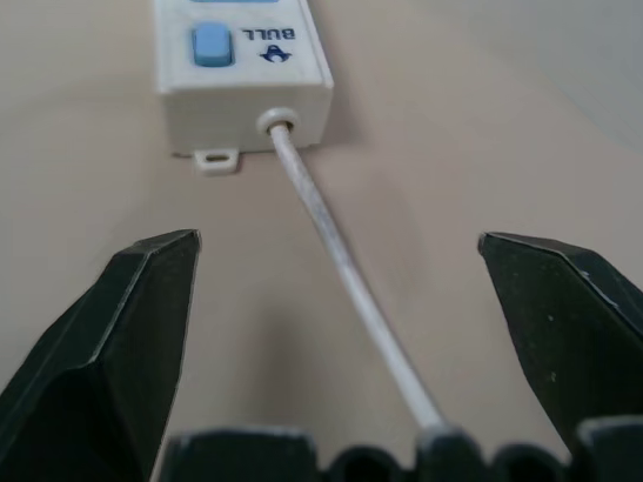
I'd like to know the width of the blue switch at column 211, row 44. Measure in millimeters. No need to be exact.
13 mm
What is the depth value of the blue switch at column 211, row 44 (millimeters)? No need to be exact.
159 mm
